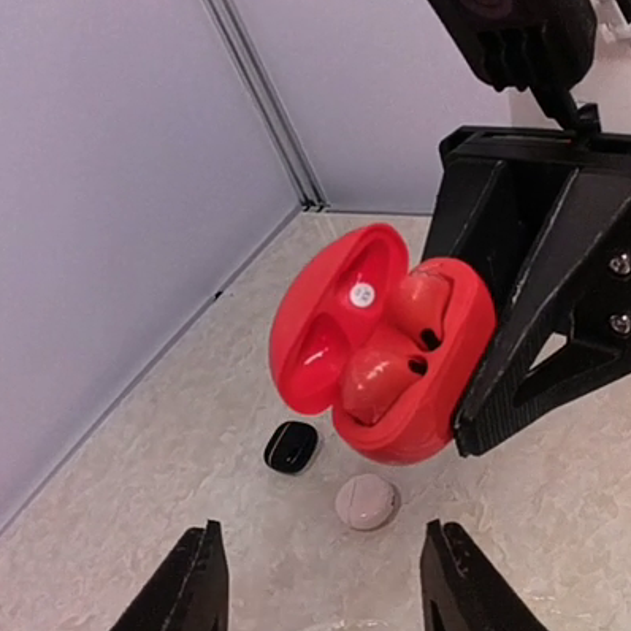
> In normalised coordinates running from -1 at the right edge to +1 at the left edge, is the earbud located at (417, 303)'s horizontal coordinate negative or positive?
Negative
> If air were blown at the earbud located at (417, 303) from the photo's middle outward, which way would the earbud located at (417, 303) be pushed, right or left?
Right
